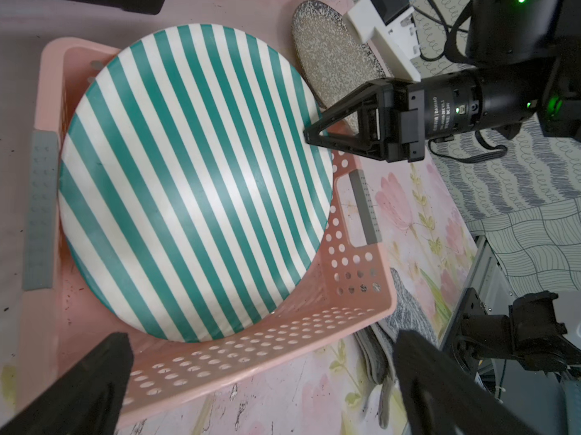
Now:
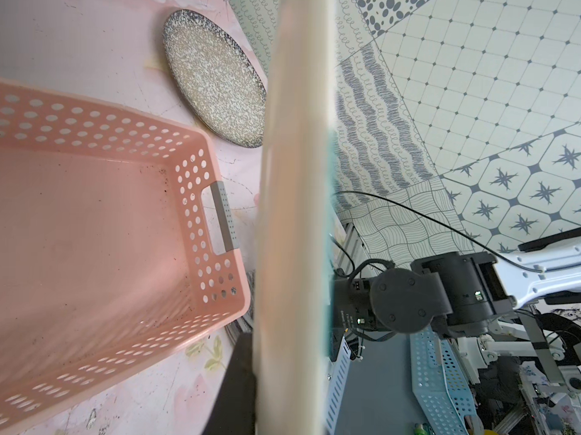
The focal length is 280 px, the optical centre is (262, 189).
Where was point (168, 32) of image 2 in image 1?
[296, 24]
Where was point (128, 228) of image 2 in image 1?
hidden
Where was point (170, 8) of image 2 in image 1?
[295, 0]
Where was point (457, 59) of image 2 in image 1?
out of view
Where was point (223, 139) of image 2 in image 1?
hidden
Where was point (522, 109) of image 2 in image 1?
out of view
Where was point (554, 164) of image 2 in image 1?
out of view
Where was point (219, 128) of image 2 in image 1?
hidden
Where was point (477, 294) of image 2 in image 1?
moved
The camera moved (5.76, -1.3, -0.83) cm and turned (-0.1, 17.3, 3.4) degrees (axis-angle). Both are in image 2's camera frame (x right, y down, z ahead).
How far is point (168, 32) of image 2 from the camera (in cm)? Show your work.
Same point in image 1: (296, 24)
Lens distortion: small, but non-square pixels can throw off triangulation
Depth by eye ≈ 47.6 cm
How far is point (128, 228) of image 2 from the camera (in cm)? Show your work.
Same point in image 1: hidden, so can't triangulate
Depth by eye ≈ 31.7 cm
